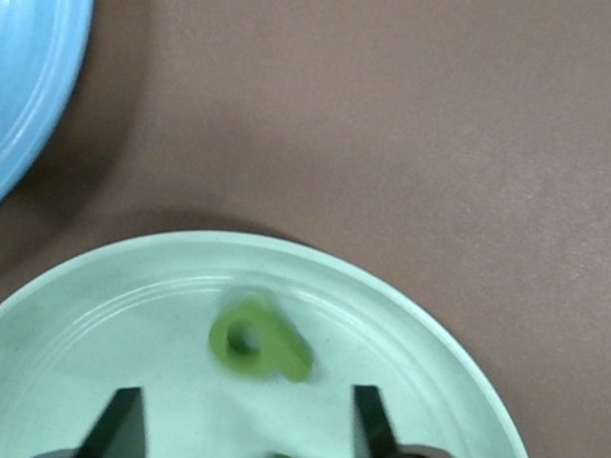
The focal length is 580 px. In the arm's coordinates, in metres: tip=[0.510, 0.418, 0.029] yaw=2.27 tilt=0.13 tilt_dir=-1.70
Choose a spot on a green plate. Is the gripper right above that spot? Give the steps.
Green plate: pixel (121, 317)
Going straight down, the gripper lands at: (259, 379)
Offset right in the image: about -0.043 m
Offset up in the image: about 0.022 m
Image right, in the arm's axes = (cos(yaw), sin(yaw)) = (cos(2.27), sin(2.27)) = (-0.644, 0.765)
Image up, in the arm's axes = (-sin(yaw), cos(yaw)) = (-0.765, -0.644)
Move = offset right * image right + offset up * image up = -0.043 * (-0.644, 0.765) + 0.022 * (-0.765, -0.644) = (0.011, -0.047) m
Goal = tip + move = (0.510, 0.418) + (0.011, -0.047) = (0.521, 0.371) m
Length of the move = sqrt(0.011^2 + (-0.047)^2) = 0.048 m
Lined up (within 0.02 m)? 0.048 >= 0.02, so no
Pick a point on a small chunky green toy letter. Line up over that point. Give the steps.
Small chunky green toy letter: pixel (250, 339)
Going straight down, the gripper lands at: (259, 379)
Offset right in the image: about -0.003 m
Offset up in the image: about 0.014 m
Image right, in the arm's axes = (cos(yaw), sin(yaw)) = (cos(2.27), sin(2.27)) = (-0.644, 0.765)
Image up, in the arm's axes = (-sin(yaw), cos(yaw)) = (-0.765, -0.644)
Move = offset right * image right + offset up * image up = -0.003 * (-0.644, 0.765) + 0.014 * (-0.765, -0.644) = (-0.009, -0.011) m
Goal = tip + move = (0.510, 0.418) + (-0.009, -0.011) = (0.501, 0.407) m
Length of the move = sqrt((-0.009)^2 + (-0.011)^2) = 0.014 m
Lined up before the move (within 0.02 m)? 0.014 < 0.02, so yes
